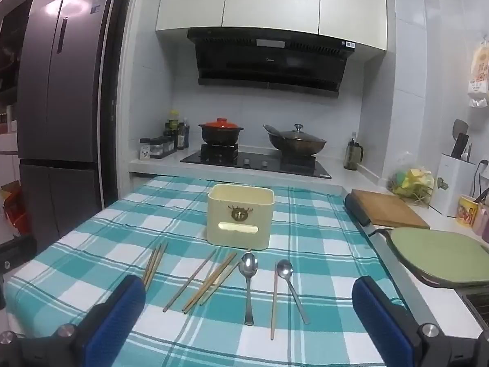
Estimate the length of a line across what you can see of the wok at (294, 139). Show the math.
Physical size ≈ 28.8 cm
Opposite edges: (270, 139), (324, 139)
Size in the image = 324 - 270 = 54 px
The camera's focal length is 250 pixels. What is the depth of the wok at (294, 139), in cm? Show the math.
Distance = focal length * physical size / size in the image = 250 * 28.8 / 54 = 133.3 cm
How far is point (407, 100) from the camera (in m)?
0.973
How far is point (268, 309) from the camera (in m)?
0.429
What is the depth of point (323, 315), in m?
0.416
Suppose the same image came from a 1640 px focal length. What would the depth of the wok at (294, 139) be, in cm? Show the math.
Distance = focal length * physical size / size in the image = 1640 * 28.8 / 54 = 874.7 cm
